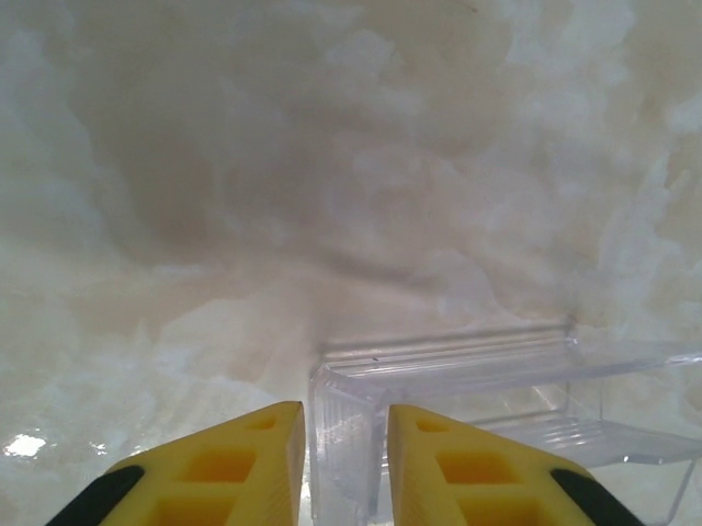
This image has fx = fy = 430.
Pixel <592, 236> vs pixel <64, 329>: how much deeper into the scene is the first?
4 centimeters
what is distance of pixel <298, 319> to the camera
14 centimeters
Check whether pixel <478, 321> lies at a greater depth than pixel <98, 406>. Return a boolean.
true
Let me know the depth of pixel <282, 59>.
13 centimeters
Checking: how far is pixel <336, 143> from my camera right now?
13 centimeters
